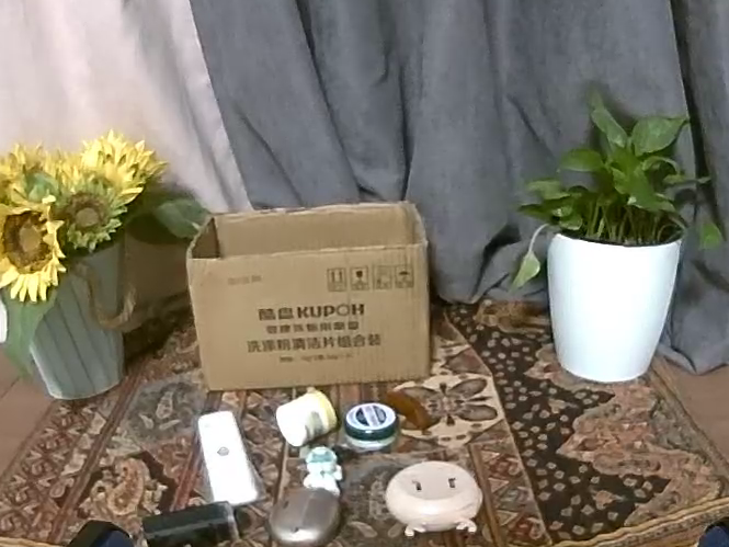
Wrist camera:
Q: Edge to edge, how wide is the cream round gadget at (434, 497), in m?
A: 0.069 m
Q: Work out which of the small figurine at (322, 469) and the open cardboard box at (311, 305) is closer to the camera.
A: The small figurine
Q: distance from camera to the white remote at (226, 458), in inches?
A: 21.6 in
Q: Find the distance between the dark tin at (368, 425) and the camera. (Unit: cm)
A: 58.1 cm
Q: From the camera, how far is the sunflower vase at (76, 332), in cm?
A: 61.9 cm
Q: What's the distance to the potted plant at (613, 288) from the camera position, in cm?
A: 61.1 cm
